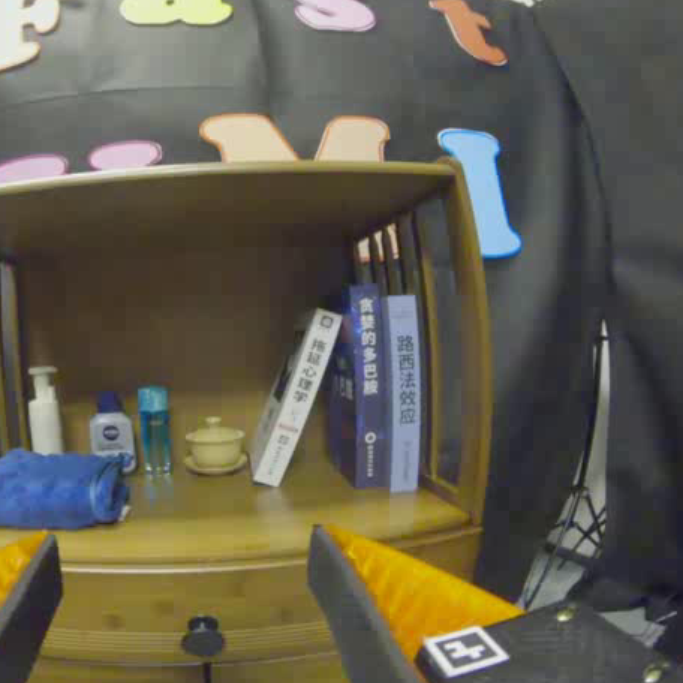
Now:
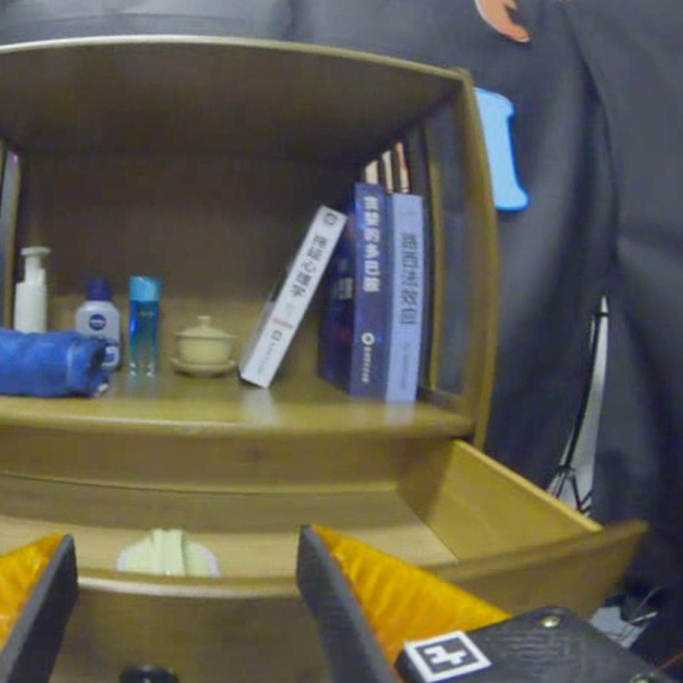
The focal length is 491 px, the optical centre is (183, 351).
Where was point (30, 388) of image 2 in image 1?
[60, 523]
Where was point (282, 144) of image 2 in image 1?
[271, 234]
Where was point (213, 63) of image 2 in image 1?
[193, 186]
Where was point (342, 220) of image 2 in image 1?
[338, 322]
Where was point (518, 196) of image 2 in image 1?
[510, 241]
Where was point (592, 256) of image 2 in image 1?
[588, 284]
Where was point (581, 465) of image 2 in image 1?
[594, 482]
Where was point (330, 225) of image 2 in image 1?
[326, 328]
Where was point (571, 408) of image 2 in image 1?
[579, 431]
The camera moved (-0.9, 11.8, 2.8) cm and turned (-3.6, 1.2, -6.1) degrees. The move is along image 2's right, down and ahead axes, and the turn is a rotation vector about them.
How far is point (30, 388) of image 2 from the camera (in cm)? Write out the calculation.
Same point in image 1: (60, 523)
Lens distortion: too large to triangulate
Depth ≈ 44.1 cm
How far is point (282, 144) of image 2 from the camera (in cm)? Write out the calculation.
Same point in image 1: (271, 234)
Lens distortion: too large to triangulate
Depth ≈ 62.5 cm
